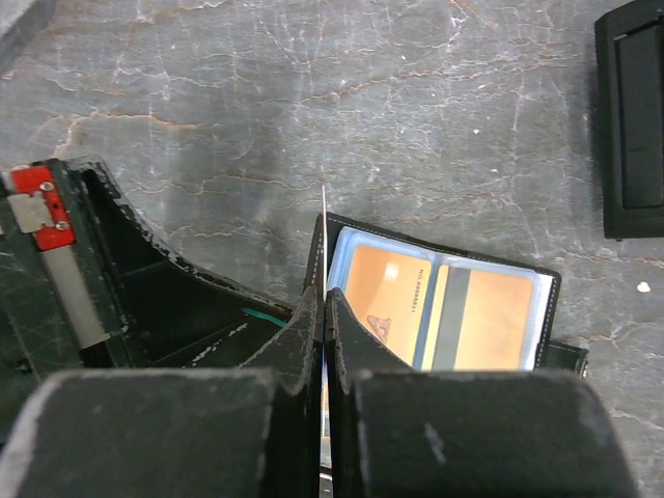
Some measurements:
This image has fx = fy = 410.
Query: Tell me the distance between the camera and the spot at (81, 66). Report lengths in centimeters.
Result: 25.2 cm
Query: Estimate how far the spot at (559, 164) lies from the spot at (230, 269) in the physical scene. Report lengths in centimeters.
Result: 20.9 cm
Query: Depth to the spot at (433, 53), please. Report lengths in centimeters.
Result: 24.6 cm
Query: At what distance from the camera does the spot at (230, 269) appear? Report lengths in centimeters.
Result: 24.7 cm
Query: how far away is the spot at (315, 151) from the camera in this shot
Report lengths in centimeters.
Result: 24.7 cm
